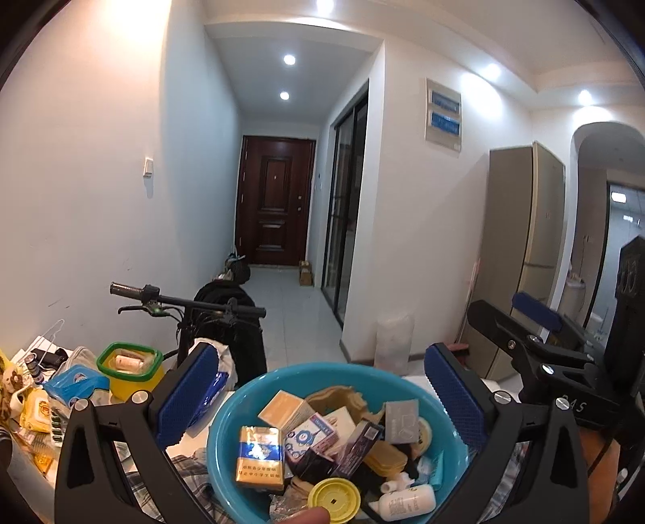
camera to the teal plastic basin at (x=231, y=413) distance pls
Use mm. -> The camera is 287 mm from the teal plastic basin at (x=231, y=413).
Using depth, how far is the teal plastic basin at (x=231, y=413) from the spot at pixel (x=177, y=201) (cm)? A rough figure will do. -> Best guess: 152 cm.
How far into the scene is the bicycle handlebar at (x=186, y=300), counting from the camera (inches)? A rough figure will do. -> Roughly 25 in.
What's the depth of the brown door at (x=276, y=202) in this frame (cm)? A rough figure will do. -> The depth is 382 cm.
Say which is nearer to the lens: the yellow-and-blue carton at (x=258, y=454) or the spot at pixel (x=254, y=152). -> The yellow-and-blue carton at (x=258, y=454) sits closer.
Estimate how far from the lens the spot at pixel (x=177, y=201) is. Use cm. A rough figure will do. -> Roughly 138 cm.
